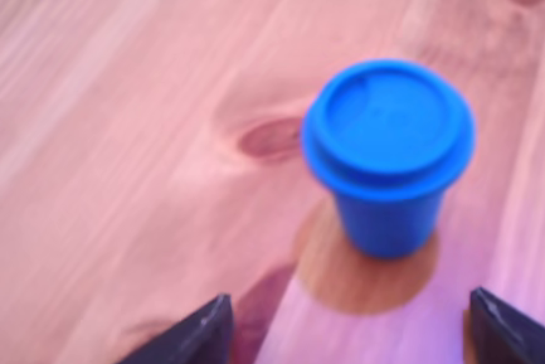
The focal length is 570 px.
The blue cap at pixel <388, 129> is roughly 3.6 cm across.
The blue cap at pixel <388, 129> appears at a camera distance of 11.8 cm.
